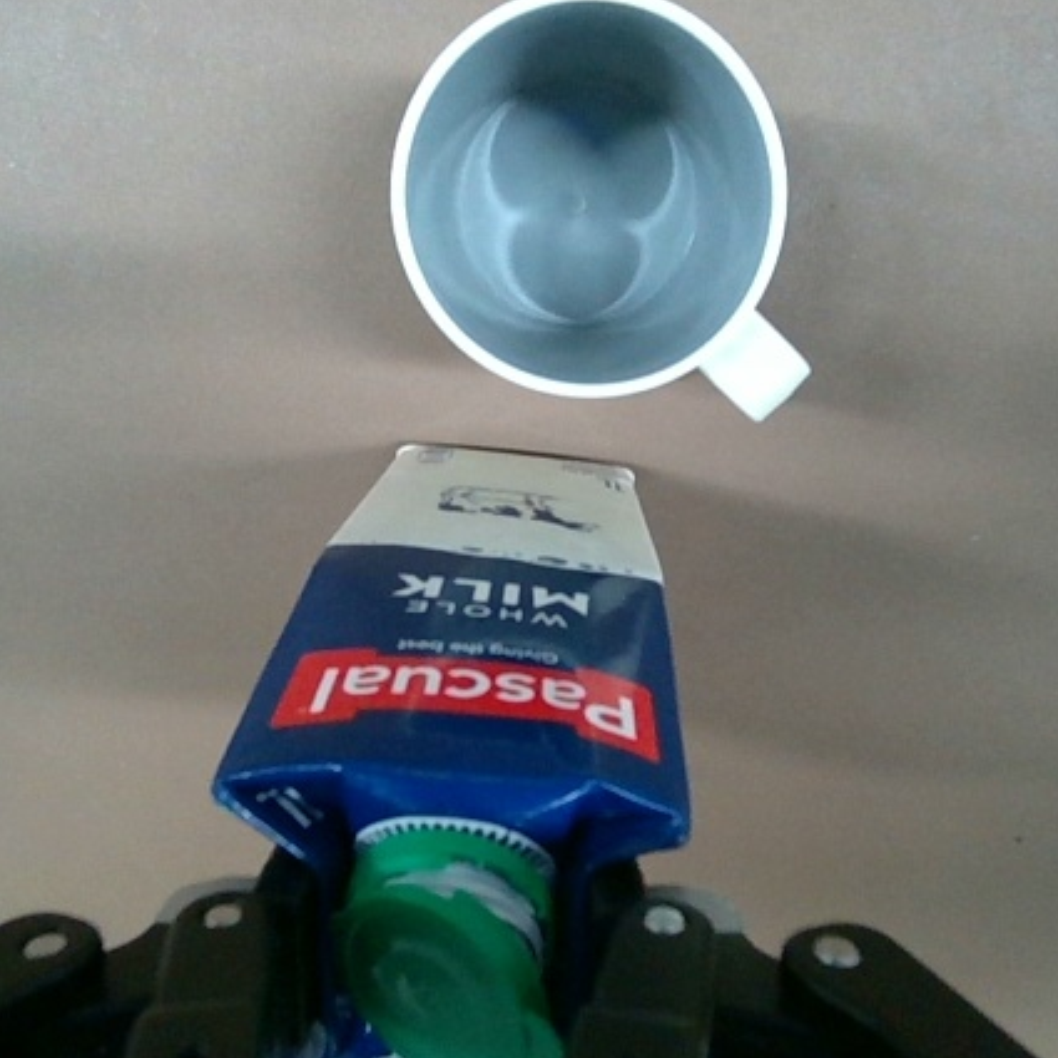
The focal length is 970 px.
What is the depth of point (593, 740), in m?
0.14
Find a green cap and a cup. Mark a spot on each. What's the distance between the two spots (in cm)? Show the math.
Green cap: at (441, 972), depth ≈ 12.3 cm
Cup: at (591, 195), depth ≈ 28.4 cm
Offset in the image plane ≈ 15.5 cm
Depth offset = 28.4 − 12.3 = 16.1 cm
Total distance = √(offset in the image plane² + depth offset²) = √(15.5² + 16.1²) = 22.3 cm
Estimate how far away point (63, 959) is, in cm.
10.6
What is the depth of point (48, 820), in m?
0.36
